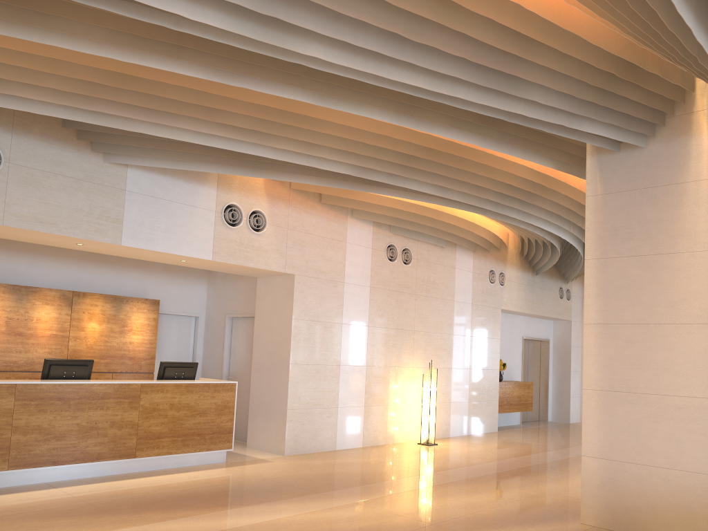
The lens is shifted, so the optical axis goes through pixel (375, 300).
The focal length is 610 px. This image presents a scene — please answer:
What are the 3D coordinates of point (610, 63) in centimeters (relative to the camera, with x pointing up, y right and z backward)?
(191, 190, -494)

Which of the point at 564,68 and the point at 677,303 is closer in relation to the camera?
the point at 564,68

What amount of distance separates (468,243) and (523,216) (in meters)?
3.30

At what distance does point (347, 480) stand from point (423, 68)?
15.5 feet

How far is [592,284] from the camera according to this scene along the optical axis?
5.89 meters

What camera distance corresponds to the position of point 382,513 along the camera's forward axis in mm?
5787

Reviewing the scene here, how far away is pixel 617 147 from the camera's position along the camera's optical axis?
5.79 meters

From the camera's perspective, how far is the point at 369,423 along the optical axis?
32.9 feet

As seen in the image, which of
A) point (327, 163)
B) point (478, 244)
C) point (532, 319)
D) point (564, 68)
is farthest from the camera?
point (532, 319)

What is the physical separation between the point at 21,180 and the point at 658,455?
21.9 feet

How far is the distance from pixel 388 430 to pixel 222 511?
503 cm

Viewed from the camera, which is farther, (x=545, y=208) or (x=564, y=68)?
(x=545, y=208)

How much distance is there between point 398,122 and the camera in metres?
5.38

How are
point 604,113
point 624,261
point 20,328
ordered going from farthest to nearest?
1. point 20,328
2. point 624,261
3. point 604,113

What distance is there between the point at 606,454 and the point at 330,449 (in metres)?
4.73

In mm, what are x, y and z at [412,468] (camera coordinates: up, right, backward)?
(-2239, 497, -8193)

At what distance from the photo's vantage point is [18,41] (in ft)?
16.5

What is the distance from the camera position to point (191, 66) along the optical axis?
15.1ft

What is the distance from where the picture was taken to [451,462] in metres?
8.83

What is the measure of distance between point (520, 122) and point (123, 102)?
11.9 ft

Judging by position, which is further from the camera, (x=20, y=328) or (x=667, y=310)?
(x=20, y=328)

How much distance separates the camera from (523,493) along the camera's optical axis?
6.96 meters

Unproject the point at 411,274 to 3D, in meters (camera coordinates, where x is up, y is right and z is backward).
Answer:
(0.46, 0.65, -10.93)
